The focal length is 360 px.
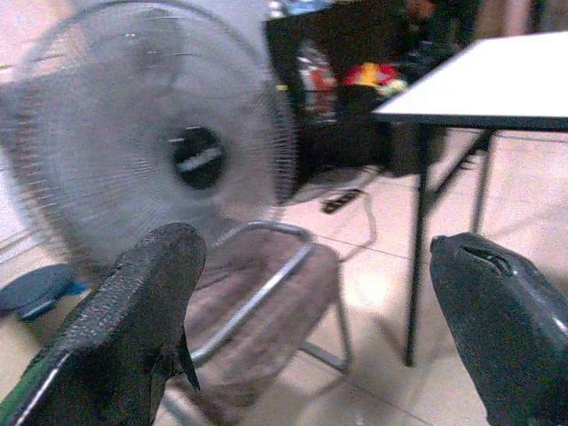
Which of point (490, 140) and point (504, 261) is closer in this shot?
point (504, 261)

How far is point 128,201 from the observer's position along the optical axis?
0.417 meters

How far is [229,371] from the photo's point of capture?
0.535m

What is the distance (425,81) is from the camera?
747 mm

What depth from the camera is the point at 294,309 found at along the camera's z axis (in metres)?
0.651

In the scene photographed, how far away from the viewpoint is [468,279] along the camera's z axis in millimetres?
81

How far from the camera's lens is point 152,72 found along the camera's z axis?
426mm

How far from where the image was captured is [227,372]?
0.533 metres

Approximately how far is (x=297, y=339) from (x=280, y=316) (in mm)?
64

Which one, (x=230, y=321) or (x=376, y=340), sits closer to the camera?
(x=230, y=321)

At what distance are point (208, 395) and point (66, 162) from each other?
357mm

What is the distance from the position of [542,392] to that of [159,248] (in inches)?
3.00

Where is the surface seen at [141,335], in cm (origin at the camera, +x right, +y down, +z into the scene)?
(-2.6, 2.2, 6.5)

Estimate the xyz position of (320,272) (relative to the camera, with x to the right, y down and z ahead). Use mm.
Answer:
(67, 114, 723)

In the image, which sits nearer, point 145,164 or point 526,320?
point 526,320

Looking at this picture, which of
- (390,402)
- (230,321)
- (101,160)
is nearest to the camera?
(101,160)

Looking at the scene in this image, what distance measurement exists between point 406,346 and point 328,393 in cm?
21.2

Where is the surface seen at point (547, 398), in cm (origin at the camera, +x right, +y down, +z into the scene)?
(4.4, 3.1, 6.2)

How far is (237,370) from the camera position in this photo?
1.772 ft

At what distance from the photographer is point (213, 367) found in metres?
0.526

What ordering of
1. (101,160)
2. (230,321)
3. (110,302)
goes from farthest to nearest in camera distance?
(230,321)
(101,160)
(110,302)

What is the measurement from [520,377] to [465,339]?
18mm
